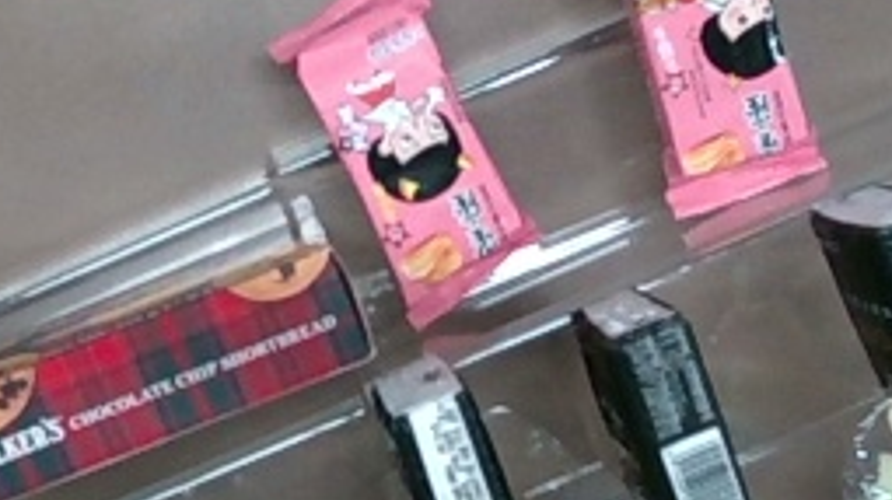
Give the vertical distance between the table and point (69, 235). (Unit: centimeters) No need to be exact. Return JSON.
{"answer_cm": 0}
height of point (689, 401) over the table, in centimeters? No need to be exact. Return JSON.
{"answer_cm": 14}
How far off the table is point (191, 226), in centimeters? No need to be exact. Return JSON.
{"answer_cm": 0}
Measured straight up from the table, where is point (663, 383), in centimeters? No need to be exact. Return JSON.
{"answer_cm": 14}
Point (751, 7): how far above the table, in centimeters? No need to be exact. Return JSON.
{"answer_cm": 7}
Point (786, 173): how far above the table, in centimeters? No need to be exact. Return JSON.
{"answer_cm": 6}
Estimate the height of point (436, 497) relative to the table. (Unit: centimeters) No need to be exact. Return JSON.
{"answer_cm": 14}
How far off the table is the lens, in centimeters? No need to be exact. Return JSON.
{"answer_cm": 55}
